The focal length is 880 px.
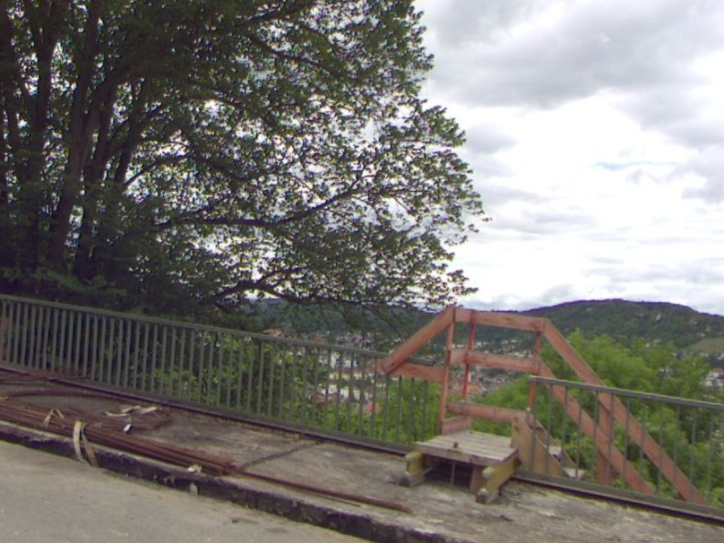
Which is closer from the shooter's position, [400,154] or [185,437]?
[185,437]

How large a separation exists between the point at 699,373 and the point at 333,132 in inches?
791

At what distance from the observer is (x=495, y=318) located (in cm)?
1043

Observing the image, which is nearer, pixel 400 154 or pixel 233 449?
pixel 233 449

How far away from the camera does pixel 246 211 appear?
17968mm

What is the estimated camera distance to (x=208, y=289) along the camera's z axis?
1458cm

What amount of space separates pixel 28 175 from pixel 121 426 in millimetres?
6319

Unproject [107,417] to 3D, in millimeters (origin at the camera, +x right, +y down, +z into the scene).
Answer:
(-2856, 1593, 9653)

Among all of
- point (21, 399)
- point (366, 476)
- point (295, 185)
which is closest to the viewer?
point (366, 476)

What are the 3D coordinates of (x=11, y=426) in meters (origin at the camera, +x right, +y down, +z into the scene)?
(-3.54, 1.53, 8.49)

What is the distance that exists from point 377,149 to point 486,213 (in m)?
2.46

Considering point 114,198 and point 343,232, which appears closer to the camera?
point 114,198

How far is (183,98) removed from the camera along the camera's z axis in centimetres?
1739

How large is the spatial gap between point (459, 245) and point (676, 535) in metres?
8.99

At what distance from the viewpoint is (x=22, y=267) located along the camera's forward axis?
14207 mm

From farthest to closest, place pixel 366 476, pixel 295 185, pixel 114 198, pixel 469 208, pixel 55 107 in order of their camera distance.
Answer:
1. pixel 295 185
2. pixel 55 107
3. pixel 469 208
4. pixel 114 198
5. pixel 366 476

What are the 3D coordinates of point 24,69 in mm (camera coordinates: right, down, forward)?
(-5268, -3085, 13261)

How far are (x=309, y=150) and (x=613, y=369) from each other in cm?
1638

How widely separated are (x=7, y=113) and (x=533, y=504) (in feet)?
32.5

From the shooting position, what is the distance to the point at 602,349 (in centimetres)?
3072

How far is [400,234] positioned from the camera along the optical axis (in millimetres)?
15074

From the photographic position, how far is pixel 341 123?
19439 millimetres

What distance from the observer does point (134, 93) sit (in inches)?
661
